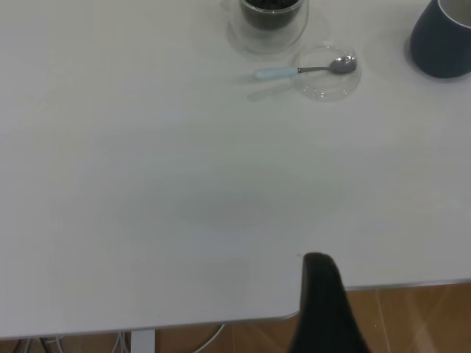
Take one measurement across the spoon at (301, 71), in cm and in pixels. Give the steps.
True size ≈ 13.2 cm
Opposite edges: (256, 78), (356, 63)
Size in pixels = √((356 - 256)² + (78 - 63)²) = 101 px
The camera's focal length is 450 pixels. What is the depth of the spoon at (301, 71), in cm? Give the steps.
Depth = focal length · true size / size in pixels = 450 · 13.2 / 101 = 58.8 cm
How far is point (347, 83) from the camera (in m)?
0.576
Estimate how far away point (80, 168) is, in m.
0.519
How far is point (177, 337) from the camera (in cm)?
116.9
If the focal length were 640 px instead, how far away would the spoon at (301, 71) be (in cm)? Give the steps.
Depth = focal length · true size / size in pixels = 640 · 13.2 / 101 = 83.6 cm
